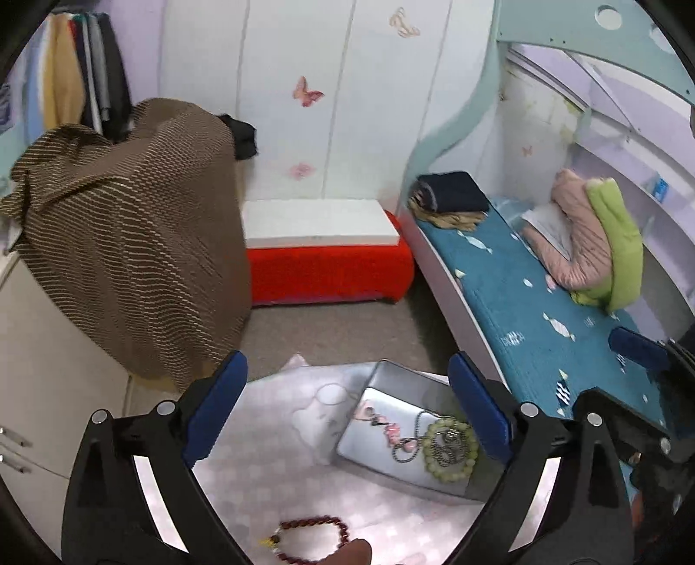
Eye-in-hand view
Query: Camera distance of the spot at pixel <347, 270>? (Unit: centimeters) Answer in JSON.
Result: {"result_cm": 107.5}
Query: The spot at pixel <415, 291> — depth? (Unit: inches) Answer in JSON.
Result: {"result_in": 54.7}
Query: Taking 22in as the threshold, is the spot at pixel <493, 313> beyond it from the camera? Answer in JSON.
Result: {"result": true}
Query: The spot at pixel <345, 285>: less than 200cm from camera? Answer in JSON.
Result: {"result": true}
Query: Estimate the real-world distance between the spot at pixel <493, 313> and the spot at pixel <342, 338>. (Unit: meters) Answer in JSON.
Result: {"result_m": 0.635}
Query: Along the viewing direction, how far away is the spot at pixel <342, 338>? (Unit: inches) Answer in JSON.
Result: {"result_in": 44.6}
